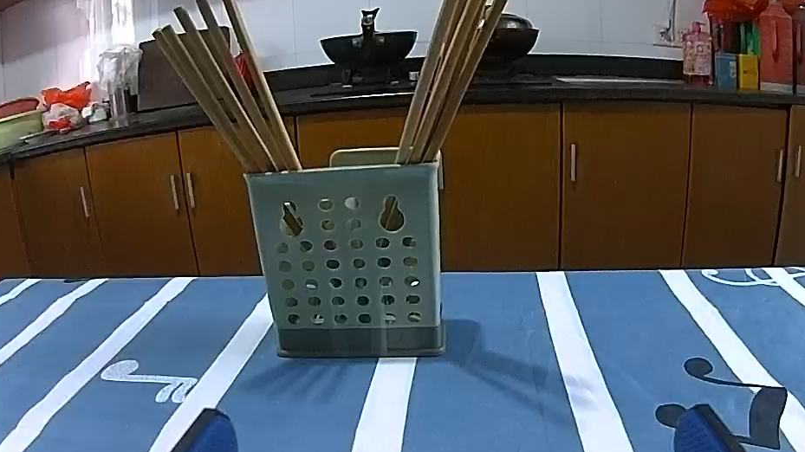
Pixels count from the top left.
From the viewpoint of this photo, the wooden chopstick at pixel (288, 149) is 326 millimeters away.
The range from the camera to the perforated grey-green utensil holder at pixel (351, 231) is 354 millimeters.
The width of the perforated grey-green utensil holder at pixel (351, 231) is 128 millimeters.
